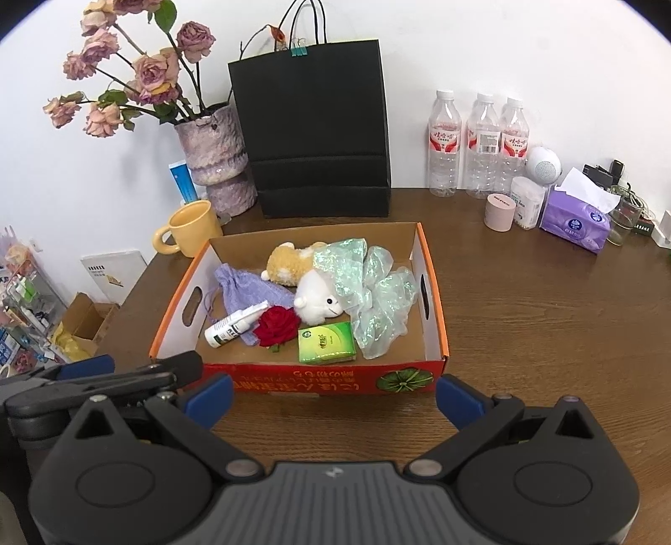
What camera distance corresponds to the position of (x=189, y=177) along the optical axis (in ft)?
1.99

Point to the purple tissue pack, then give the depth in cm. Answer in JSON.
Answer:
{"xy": [575, 224], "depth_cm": 43.0}

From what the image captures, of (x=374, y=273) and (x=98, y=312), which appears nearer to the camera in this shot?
(x=374, y=273)

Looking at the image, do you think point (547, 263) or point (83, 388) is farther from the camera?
point (547, 263)

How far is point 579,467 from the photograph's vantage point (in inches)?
1.72

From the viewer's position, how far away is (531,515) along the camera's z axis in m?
0.04

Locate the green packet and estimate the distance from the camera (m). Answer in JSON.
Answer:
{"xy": [326, 343], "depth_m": 0.363}

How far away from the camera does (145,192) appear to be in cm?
74.2

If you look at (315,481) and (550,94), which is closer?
(315,481)

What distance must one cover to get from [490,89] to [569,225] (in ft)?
0.98

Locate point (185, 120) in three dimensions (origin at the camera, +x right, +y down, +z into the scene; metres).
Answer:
(-0.281, -0.342, 0.464)

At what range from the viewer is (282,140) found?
486 mm

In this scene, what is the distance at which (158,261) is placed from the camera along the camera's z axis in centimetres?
58.3

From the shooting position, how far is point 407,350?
14.47 inches

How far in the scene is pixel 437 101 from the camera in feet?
1.55

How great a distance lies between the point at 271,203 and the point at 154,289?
0.932 ft

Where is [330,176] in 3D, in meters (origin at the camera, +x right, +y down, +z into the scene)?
(-0.009, -0.224, 0.525)

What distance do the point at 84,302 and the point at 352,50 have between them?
5.041 ft

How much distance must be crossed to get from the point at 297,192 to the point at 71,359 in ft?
4.74
